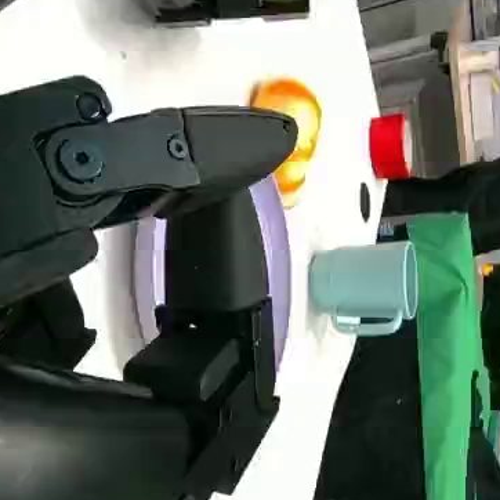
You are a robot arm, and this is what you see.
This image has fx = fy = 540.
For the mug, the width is 10.9cm.
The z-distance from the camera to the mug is 52.8cm.
